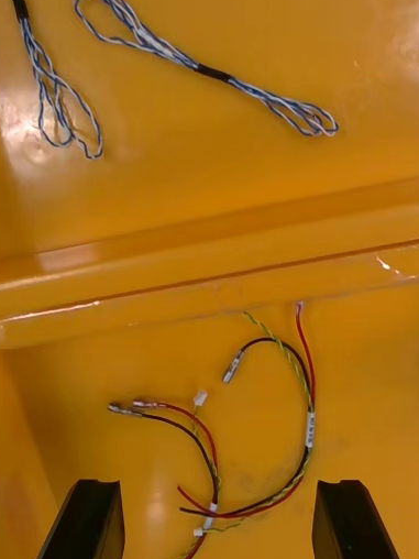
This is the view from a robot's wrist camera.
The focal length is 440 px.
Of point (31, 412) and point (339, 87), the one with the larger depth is point (31, 412).
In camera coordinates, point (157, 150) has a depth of 235 mm.
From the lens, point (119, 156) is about 237 mm away.
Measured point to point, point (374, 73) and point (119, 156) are 139 mm apart.
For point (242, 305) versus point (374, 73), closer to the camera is point (242, 305).
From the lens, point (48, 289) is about 191 mm away.
